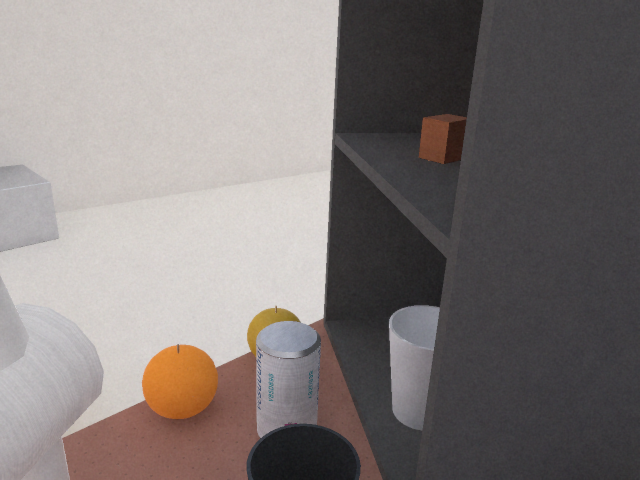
Depth-wise, of the point at (311,132) and the block near (442,138), the nearer is the block near (442,138).
The can near (287,375) has a depth from the camera of 53 cm.
Looking at the point at (50,470) and the point at (280,470), the one further back is the point at (280,470).
Along the camera's viewing axis, the point at (247,69) is 405 cm out.
